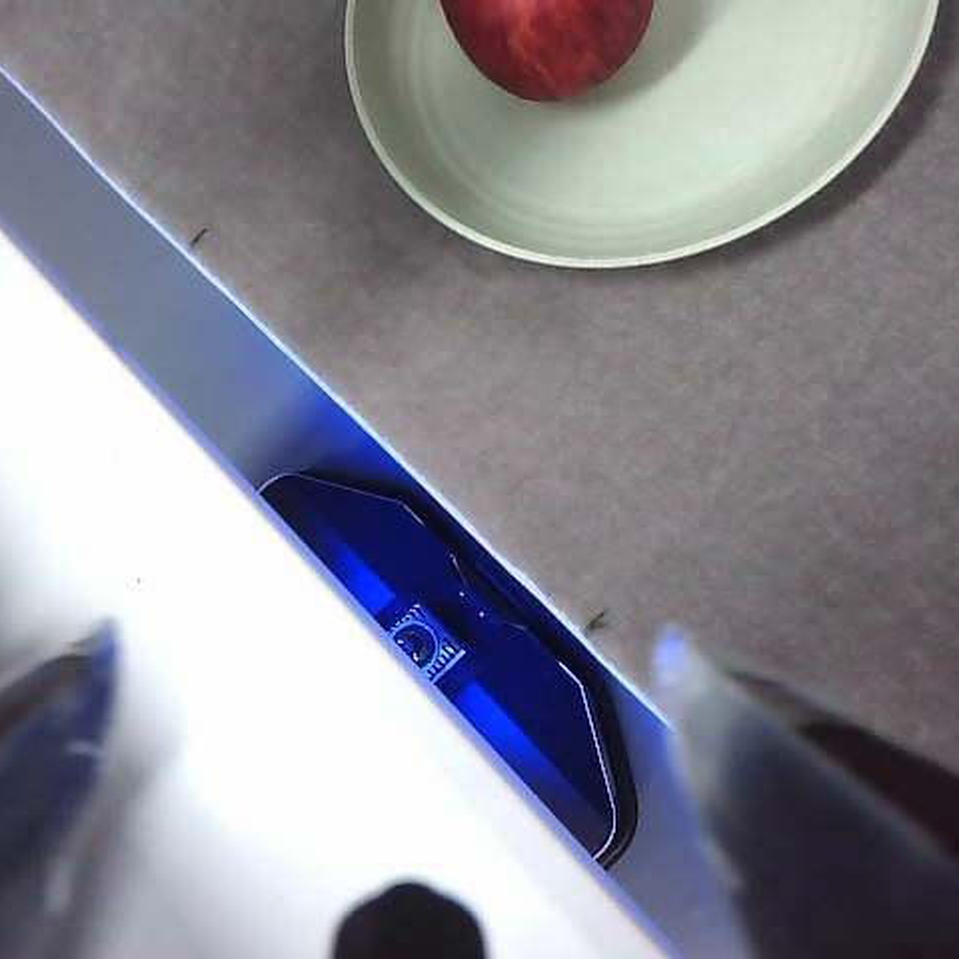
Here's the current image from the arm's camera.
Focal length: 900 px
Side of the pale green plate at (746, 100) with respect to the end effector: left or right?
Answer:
It's right for the pale green plate at (746, 100).
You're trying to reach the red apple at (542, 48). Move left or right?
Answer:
That's right.
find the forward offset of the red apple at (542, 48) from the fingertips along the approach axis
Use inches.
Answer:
8.2 in or so.
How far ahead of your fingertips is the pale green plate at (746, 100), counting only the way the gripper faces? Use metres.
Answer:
Close to 0.226 m.
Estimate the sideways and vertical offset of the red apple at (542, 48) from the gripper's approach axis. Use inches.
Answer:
Move the gripper 1.9 in to the right and 3.8 in up.
